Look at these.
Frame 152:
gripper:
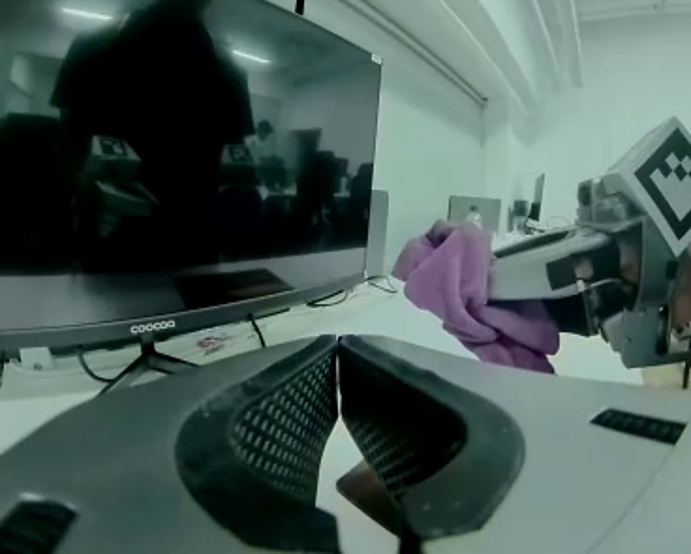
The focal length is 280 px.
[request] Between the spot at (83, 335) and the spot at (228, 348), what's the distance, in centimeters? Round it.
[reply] approx. 23 centimetres
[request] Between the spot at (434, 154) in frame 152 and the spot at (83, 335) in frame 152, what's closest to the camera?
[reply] the spot at (83, 335) in frame 152
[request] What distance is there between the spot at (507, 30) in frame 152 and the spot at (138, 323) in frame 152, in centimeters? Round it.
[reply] approx. 223 centimetres
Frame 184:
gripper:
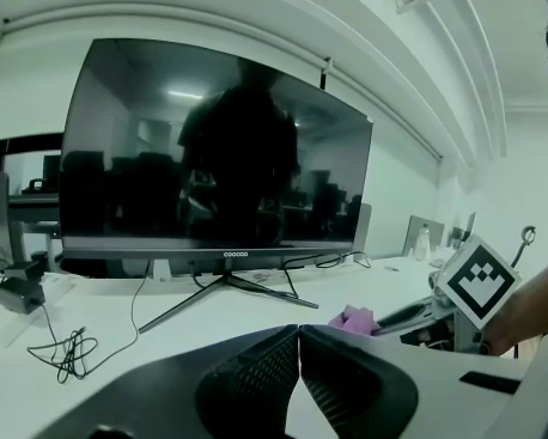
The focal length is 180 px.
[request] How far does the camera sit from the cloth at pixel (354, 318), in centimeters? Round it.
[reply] approx. 19 centimetres
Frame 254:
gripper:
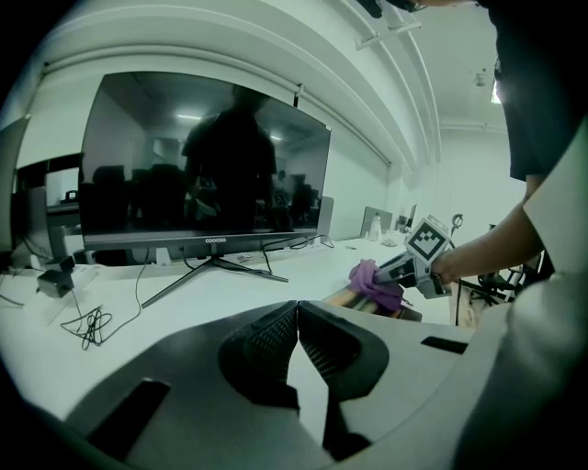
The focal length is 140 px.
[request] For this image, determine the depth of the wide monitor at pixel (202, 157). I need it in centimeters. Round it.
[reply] approx. 22 centimetres
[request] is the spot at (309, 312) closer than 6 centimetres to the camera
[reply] no
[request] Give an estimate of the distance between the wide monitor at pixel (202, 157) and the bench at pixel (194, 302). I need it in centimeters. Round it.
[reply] approx. 29 centimetres
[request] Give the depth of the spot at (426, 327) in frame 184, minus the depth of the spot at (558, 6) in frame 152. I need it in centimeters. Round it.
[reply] -67 centimetres
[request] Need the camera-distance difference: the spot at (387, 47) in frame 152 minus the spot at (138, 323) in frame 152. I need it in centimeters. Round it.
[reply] approx. 68 centimetres
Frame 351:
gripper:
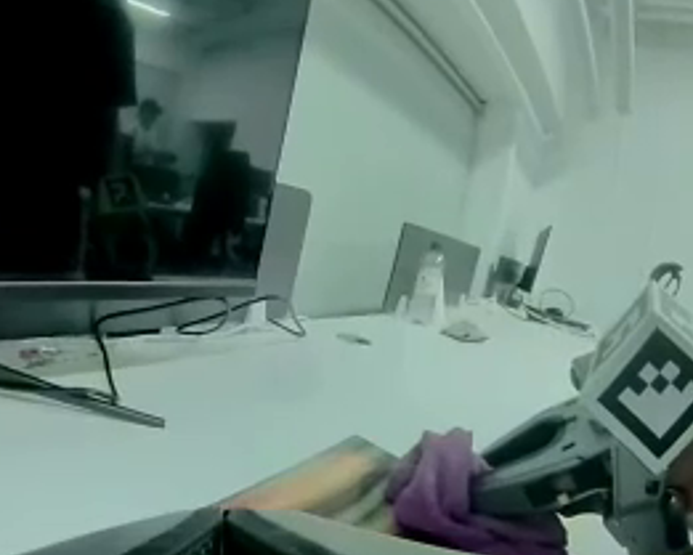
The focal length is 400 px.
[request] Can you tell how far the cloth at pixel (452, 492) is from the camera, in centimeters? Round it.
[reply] approx. 27 centimetres
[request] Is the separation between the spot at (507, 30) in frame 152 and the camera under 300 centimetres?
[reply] yes
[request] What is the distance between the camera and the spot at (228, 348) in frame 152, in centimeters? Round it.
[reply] approx. 42 centimetres
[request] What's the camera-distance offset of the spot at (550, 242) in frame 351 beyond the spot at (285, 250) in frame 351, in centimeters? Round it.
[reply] approx. 214 centimetres
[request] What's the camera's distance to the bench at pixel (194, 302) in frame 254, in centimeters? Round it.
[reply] approx. 22 centimetres
